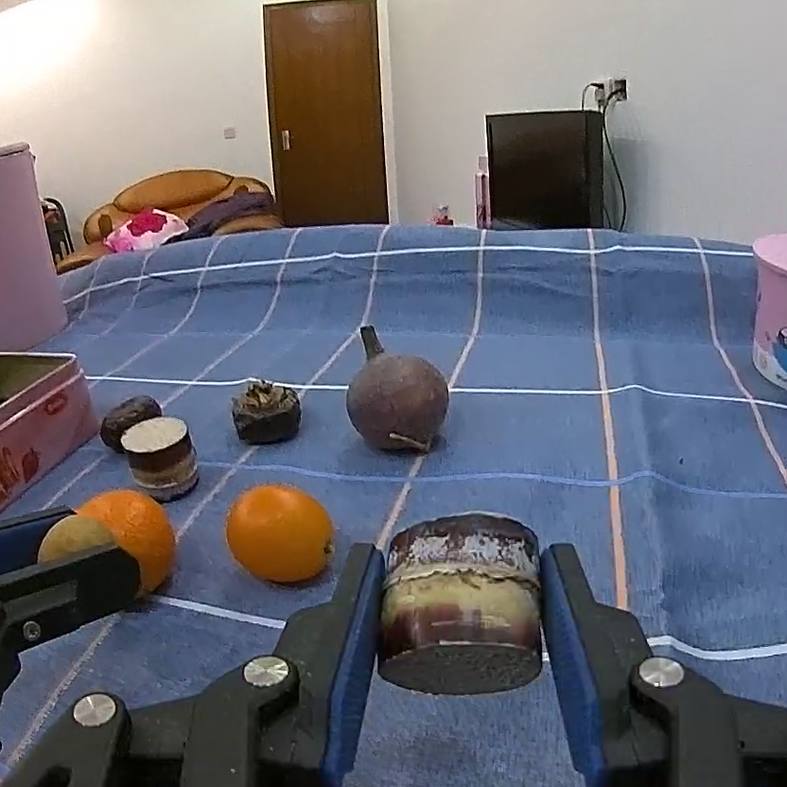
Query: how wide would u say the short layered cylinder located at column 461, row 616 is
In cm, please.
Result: 3.0 cm.
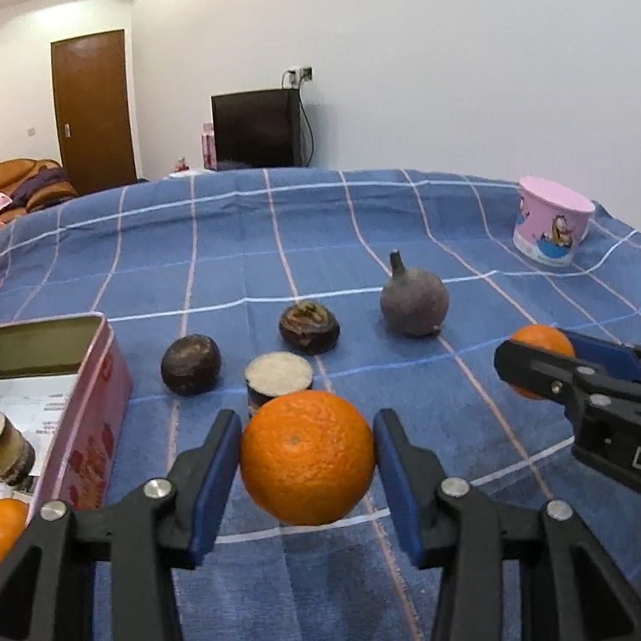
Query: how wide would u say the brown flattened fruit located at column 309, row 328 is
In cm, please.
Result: 3.7 cm.
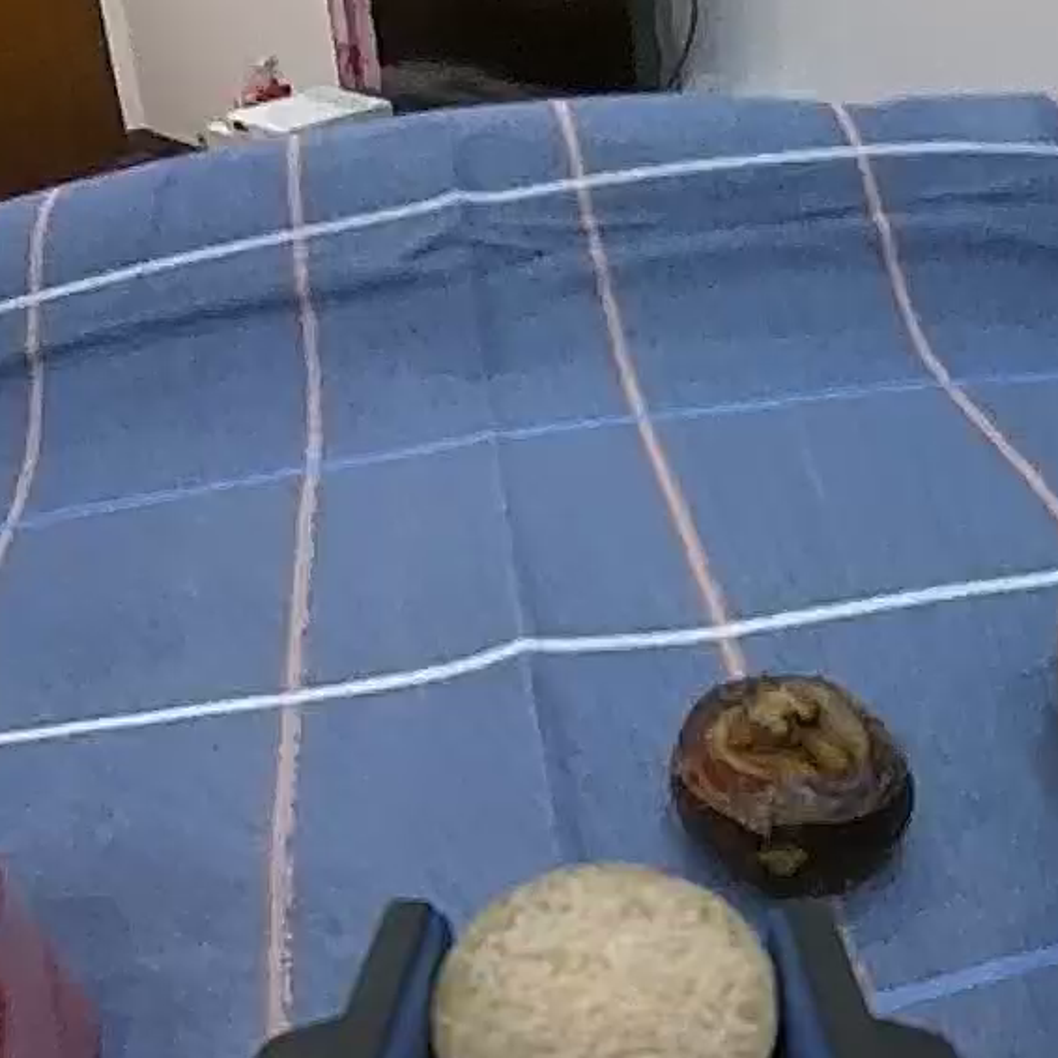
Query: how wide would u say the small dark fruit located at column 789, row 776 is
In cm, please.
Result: 4.0 cm.
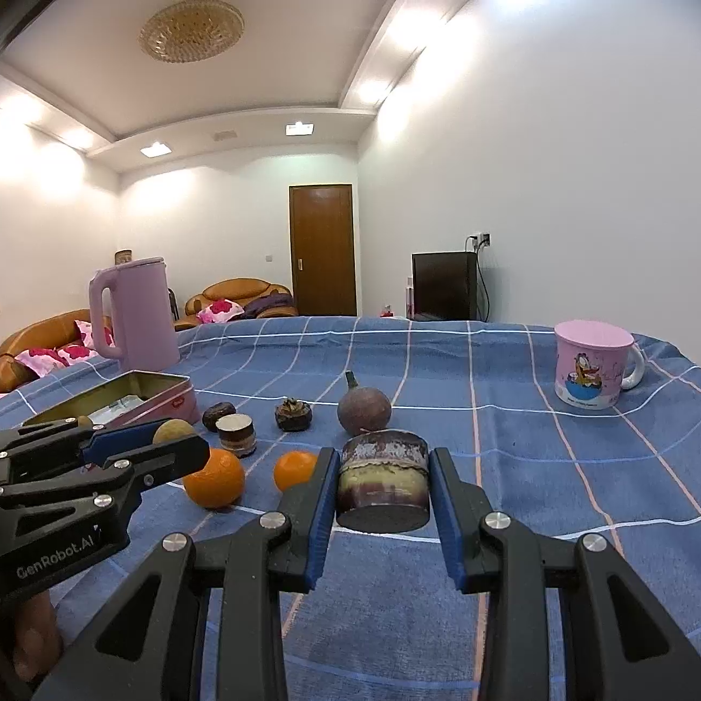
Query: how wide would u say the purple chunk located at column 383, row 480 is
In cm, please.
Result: 3.0 cm.
